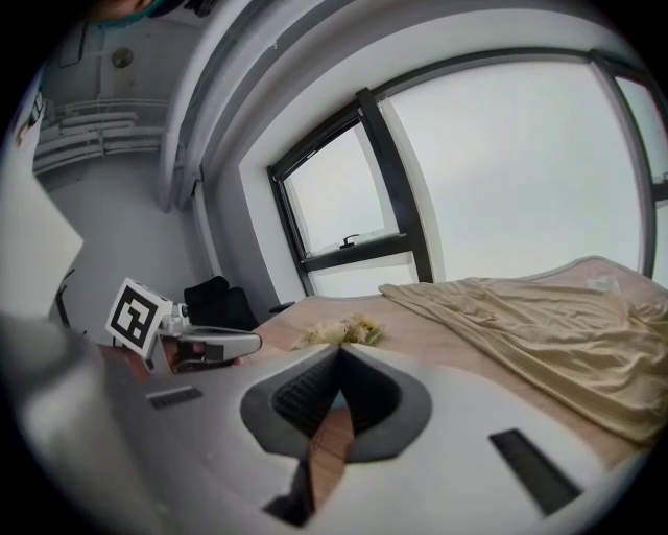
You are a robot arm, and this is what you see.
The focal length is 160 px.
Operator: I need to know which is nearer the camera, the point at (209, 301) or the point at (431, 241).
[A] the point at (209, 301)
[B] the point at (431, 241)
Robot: [B] the point at (431, 241)
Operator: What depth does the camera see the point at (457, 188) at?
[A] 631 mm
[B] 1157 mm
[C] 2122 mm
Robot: [A] 631 mm
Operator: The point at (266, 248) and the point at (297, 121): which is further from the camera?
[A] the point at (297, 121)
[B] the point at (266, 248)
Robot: [B] the point at (266, 248)
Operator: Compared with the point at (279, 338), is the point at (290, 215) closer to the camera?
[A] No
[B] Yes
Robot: [A] No
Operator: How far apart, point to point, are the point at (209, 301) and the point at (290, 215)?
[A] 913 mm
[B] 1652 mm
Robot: [A] 913 mm
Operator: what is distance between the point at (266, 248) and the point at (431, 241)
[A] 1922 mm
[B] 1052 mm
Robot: [B] 1052 mm
